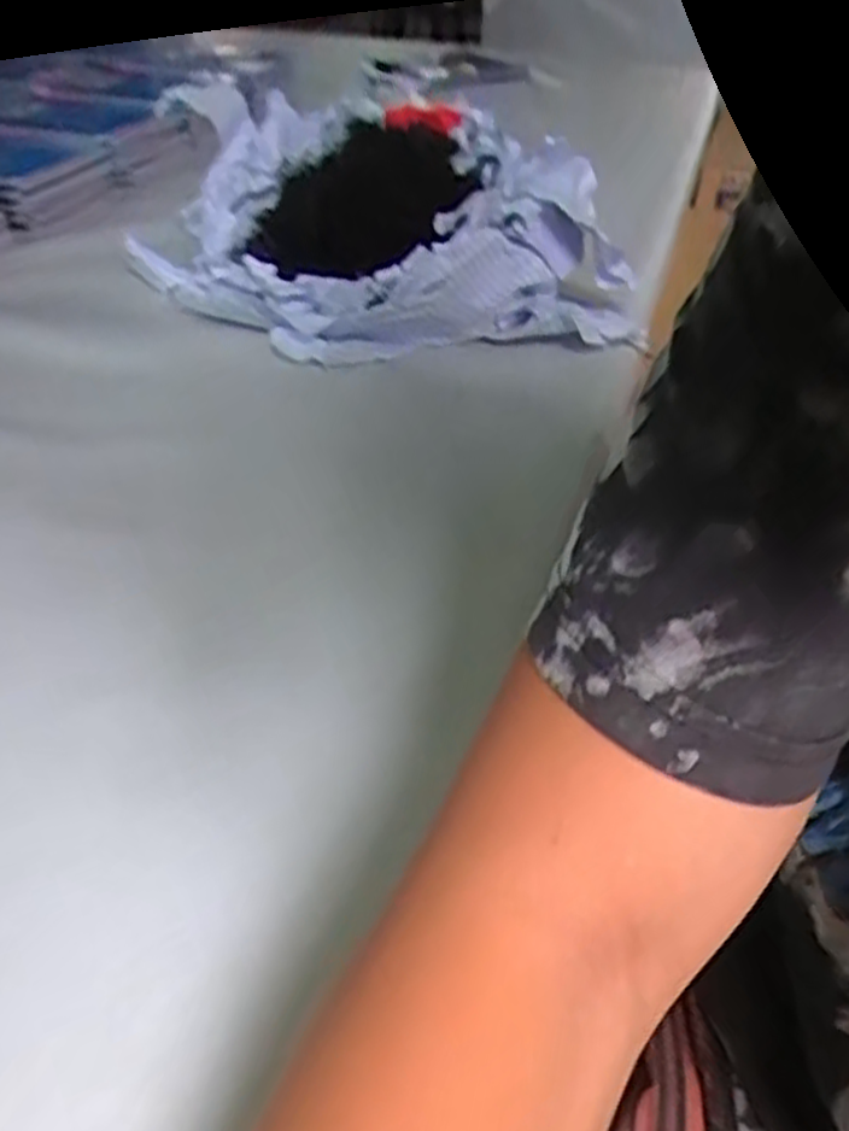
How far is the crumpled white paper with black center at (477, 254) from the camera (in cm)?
72.6
